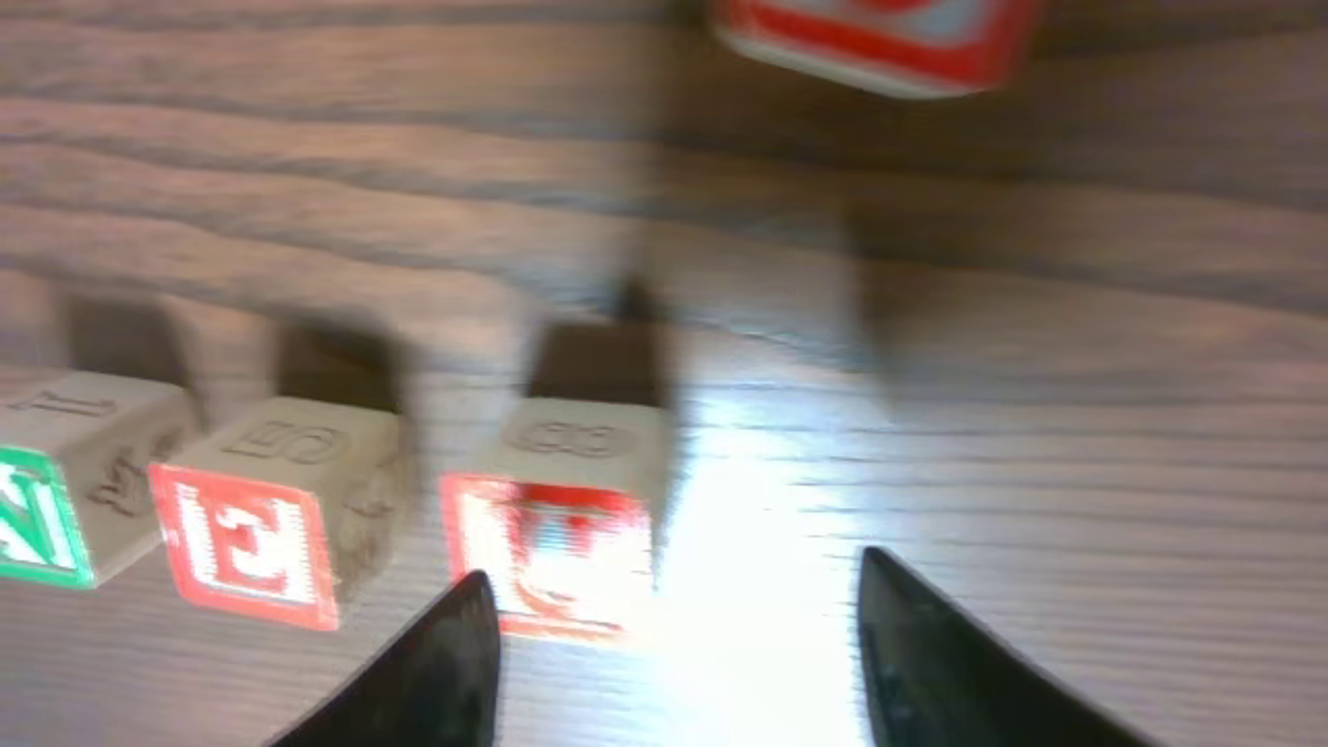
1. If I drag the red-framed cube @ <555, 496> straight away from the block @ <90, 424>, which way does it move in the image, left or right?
right
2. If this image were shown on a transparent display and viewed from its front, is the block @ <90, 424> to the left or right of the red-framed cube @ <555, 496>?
left
